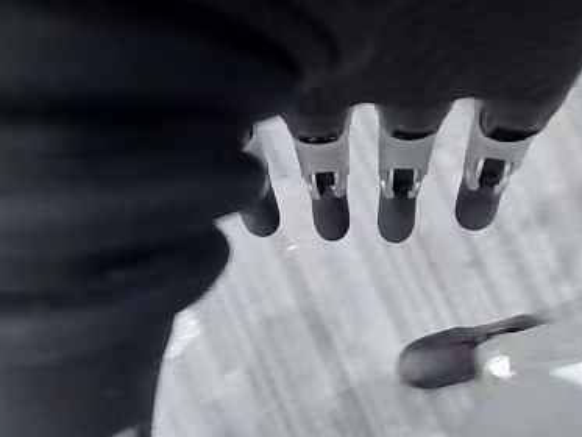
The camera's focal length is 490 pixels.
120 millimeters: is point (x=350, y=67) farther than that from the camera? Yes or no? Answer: No
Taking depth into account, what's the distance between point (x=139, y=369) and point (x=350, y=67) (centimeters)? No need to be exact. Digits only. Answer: 6
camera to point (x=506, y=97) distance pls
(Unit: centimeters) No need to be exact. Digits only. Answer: 11
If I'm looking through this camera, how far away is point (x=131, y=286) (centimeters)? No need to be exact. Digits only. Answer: 6
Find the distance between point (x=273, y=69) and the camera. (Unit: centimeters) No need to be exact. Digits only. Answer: 7
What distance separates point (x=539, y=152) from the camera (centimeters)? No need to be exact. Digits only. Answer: 58
